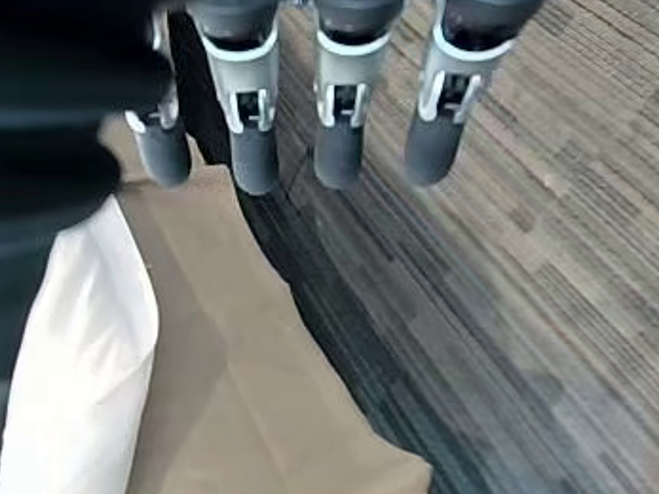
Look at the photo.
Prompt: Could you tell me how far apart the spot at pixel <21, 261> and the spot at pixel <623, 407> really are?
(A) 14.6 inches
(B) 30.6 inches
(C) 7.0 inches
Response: B

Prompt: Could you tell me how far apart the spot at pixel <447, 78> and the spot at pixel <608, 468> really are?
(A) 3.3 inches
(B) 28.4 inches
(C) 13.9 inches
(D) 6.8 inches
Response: B

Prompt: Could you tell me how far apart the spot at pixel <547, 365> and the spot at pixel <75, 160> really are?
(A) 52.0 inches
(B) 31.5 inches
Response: B

